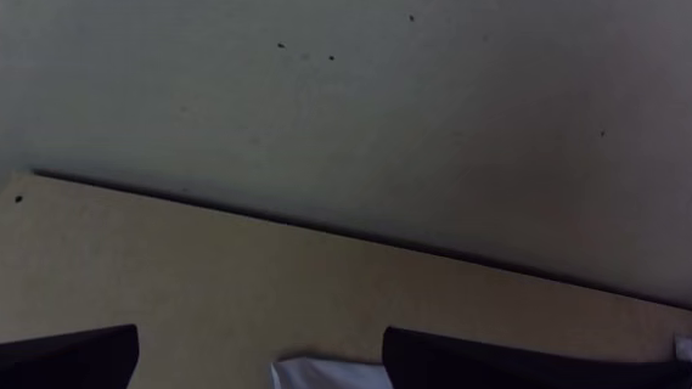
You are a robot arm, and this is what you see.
Which one is less deep in the scene, the point at (257,377) or the point at (342,212)? Answer in a sentence. The point at (257,377) is closest.
Estimate the distance from the camera to the point at (279,4). (in millimeters) Tell me briefly. Roughly 208 millimeters from the viewpoint.
Which one is closer to the lens, the point at (156,332) or the point at (202,251), in this image? Answer in a sentence. The nearer one is the point at (156,332).
Range to the point at (326,271) (millimeters)? Tell me briefly. Close to 310 millimeters.
At what distance from the camera does the point at (44,215) appear (millimeters)? Tell me briefly. About 274 millimeters.
Length of the straight line joining the point at (44,215) and the point at (342,212) (millimeters)? Answer in a sentence. The distance is about 242 millimeters.
